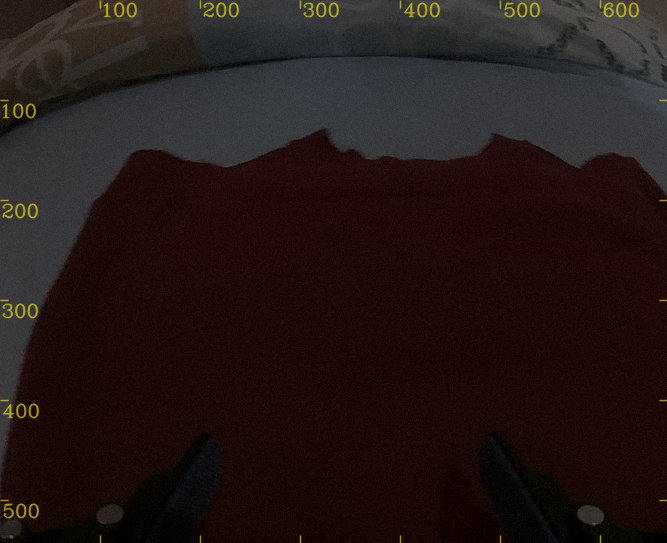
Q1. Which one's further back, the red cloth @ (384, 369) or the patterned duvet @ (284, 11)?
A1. The patterned duvet

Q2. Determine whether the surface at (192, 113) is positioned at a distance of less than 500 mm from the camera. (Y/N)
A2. Y

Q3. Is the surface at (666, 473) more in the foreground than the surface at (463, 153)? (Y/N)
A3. Y

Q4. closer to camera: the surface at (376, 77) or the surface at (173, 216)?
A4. The surface at (173, 216)

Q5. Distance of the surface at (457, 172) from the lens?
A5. Roughly 224 mm

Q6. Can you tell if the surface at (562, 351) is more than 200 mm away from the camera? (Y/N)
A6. N

